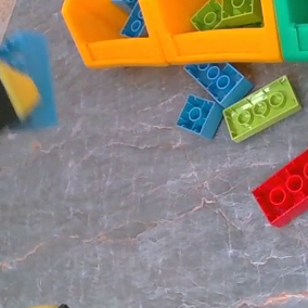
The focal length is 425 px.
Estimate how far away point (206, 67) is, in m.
0.393
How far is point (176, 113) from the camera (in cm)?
42.5
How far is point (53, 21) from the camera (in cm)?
59.3
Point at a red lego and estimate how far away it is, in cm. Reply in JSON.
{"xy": [297, 183], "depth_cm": 32.0}
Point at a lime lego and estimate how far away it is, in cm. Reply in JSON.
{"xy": [261, 107], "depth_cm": 36.3}
